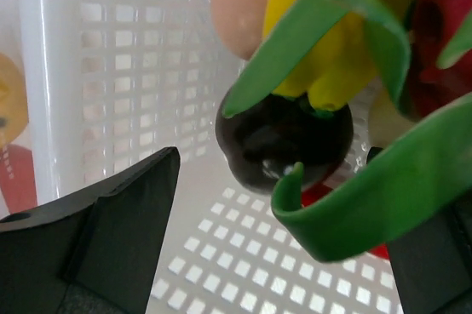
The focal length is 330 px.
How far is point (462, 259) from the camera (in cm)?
7.6
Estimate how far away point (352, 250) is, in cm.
9.0
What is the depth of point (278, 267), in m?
0.177
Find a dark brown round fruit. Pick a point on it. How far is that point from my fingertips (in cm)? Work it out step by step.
Where the fingertips would meet: pixel (272, 156), depth: about 14.9 cm
Dark brown round fruit: pixel (280, 140), depth: about 14.2 cm
Ahead = object depth - fingertip depth = 14.2 - 14.9 = -0.7 cm
Right of the fingertips: about 0.4 cm
Down from the fingertips: about -0.8 cm
Total distance = sqrt(ahead^2 + right^2 + down^2) = sqrt((-0.7)^2 + 0.4^2 + (-0.8)^2) = 1.1 cm
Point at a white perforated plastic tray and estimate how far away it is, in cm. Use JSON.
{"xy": [112, 59], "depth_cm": 13.9}
